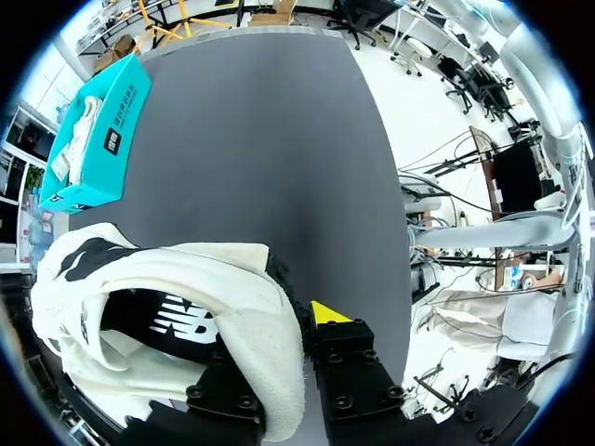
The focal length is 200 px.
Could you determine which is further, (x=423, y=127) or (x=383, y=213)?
(x=423, y=127)

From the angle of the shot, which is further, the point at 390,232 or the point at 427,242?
the point at 427,242

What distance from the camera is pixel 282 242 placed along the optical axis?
37.7cm

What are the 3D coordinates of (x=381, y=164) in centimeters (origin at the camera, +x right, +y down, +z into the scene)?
(20.6, -15.1, 42.4)

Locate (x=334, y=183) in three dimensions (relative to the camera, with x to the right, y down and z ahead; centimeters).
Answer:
(8.1, -9.4, 40.2)

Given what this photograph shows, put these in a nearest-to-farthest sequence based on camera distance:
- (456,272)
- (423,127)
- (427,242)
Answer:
(427,242), (456,272), (423,127)

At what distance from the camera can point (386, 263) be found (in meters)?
0.402

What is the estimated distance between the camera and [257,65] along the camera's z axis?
413 millimetres

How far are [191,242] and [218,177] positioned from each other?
0.143m

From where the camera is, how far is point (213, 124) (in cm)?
38.1

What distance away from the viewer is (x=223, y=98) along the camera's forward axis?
0.390 metres

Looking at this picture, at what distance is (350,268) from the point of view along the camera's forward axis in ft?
1.279

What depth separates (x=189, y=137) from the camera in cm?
37.0

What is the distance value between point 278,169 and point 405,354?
0.573 m

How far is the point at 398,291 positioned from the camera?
401mm

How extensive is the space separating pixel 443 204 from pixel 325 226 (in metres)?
1.573

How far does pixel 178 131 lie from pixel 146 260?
443 millimetres

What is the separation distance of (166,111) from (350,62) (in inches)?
22.76

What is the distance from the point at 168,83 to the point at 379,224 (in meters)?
0.714

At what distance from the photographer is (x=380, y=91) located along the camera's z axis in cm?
136.6

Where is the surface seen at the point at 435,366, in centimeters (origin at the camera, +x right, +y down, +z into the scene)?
(141.8, 141.0, 122.3)

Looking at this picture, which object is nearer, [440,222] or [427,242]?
[427,242]

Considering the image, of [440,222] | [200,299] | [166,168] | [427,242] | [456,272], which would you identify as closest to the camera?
[200,299]
